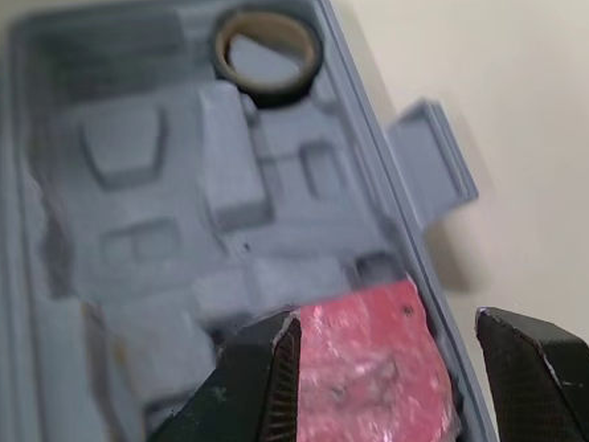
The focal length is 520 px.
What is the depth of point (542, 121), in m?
0.216
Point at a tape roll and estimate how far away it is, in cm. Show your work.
Position in the image: (268, 27)
Edge pixels: (215, 55), (320, 61)
Size in the image = √((320 - 215)² + (61 - 55)²) = 105 px
Actual size ≈ 3.9 cm
Depth = focal length × actual size / size in the image = 520 × 3.9 / 105 = 19.3 cm
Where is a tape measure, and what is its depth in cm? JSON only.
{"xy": [362, 404], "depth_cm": 14.3}
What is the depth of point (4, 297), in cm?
14.7
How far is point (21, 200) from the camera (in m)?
0.162
